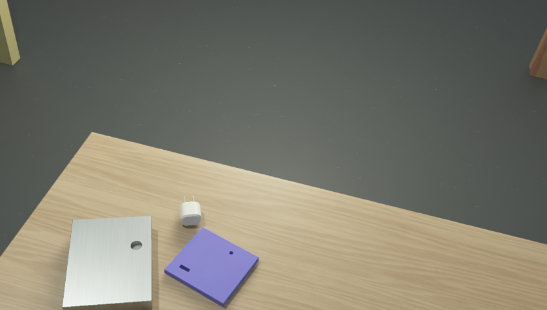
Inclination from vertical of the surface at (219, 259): 90°
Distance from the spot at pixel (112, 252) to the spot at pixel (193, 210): 12.7 cm
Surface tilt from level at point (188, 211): 3°
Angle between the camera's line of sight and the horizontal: 43°
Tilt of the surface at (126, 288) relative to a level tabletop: 0°
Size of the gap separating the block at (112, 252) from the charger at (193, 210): 4.0 cm
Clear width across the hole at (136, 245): 1.5 cm
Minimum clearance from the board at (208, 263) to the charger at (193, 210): 1.0 cm
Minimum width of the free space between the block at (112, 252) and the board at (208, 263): 1.5 cm
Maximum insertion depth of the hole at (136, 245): 0.8 cm
